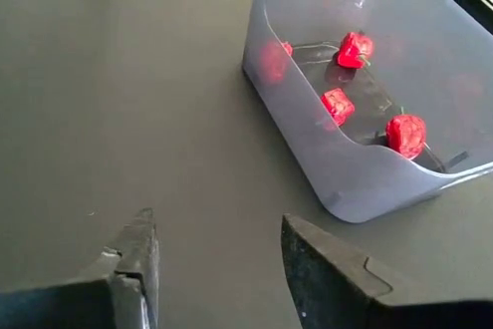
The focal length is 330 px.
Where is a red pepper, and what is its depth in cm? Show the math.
Position in the image: (357, 45)
Opposite edges: (341, 47), (371, 55)
Size in the image = √((371 − 341)² + (55 − 47)²) = 31 px
True size ≈ 2.8 cm
Distance from the camera = focal length × true size / size in the image = 330 × 2.8 / 31 = 29.8 cm
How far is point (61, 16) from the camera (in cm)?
29.4
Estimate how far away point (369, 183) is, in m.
0.189
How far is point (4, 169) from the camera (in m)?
0.211
